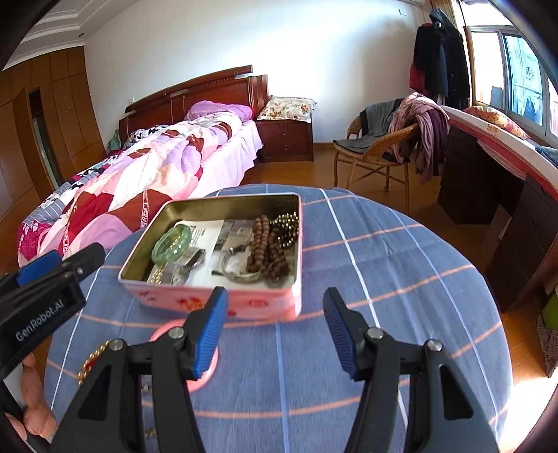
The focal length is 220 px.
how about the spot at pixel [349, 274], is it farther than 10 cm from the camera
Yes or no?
yes
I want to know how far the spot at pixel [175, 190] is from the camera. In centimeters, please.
68 cm
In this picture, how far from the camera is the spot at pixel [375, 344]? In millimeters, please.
66 mm
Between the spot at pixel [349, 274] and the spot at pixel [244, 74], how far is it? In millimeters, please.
2344 mm
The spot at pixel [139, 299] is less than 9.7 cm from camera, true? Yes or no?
no
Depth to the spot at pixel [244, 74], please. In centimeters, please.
173 cm
